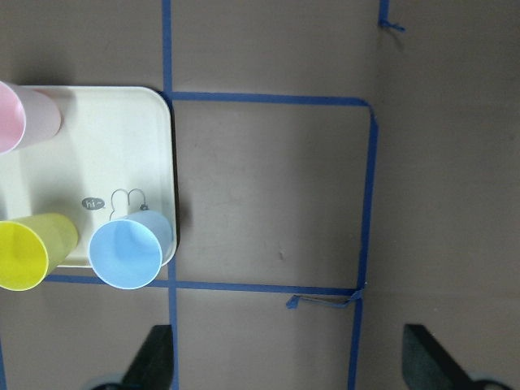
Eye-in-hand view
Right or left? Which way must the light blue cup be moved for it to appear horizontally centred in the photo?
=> Right.
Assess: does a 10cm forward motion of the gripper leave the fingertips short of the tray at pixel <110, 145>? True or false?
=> True.
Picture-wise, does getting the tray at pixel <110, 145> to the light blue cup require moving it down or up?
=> Down.
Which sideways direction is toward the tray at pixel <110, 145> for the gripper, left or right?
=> Left.
